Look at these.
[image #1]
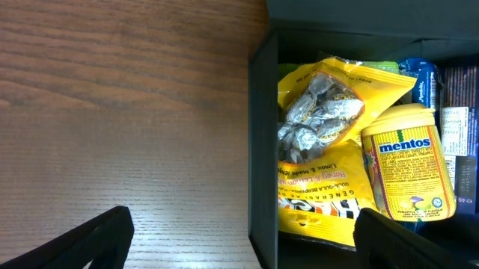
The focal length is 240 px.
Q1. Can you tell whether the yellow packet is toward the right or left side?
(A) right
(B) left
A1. A

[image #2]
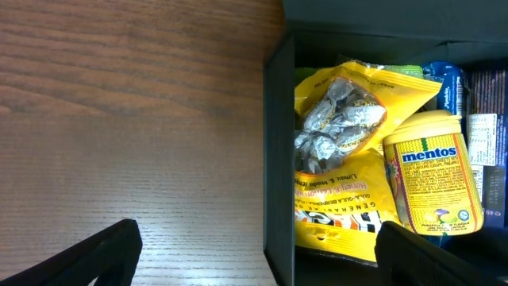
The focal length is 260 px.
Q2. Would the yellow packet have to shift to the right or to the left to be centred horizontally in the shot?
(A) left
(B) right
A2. A

